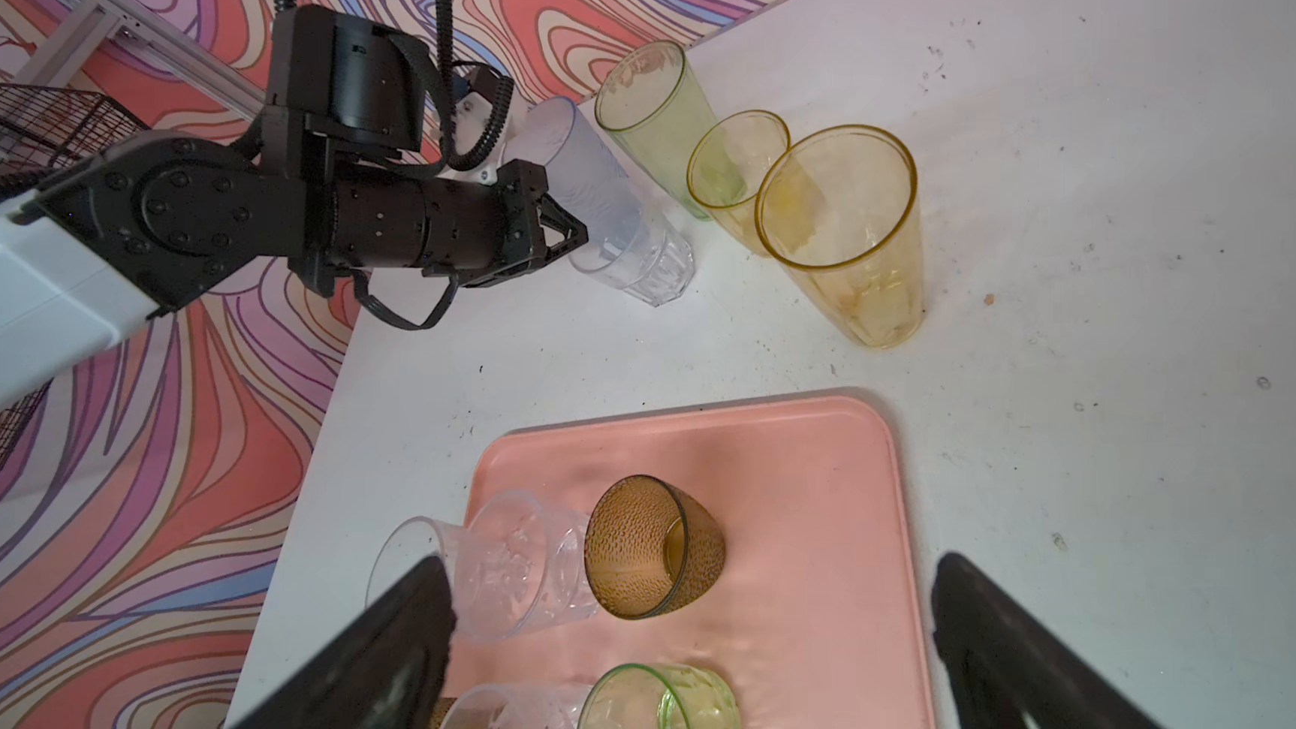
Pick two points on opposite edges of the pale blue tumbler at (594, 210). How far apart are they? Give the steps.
Physical size ≈ 19.7 cm
Edge pixels: (521, 121), (669, 300)
Apparent size = √((669 - 521)² + (300 - 121)²) = 232 px
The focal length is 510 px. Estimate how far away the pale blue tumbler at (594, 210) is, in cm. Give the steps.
Depth = focal length · physical size / apparent size = 510 · 19.7 / 232 = 43.3 cm
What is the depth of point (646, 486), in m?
0.32
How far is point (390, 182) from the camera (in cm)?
29.3
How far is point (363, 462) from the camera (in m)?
0.60
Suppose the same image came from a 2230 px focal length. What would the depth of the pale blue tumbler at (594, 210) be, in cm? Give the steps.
Depth = focal length · physical size / apparent size = 2230 · 19.7 / 232 = 189.4 cm
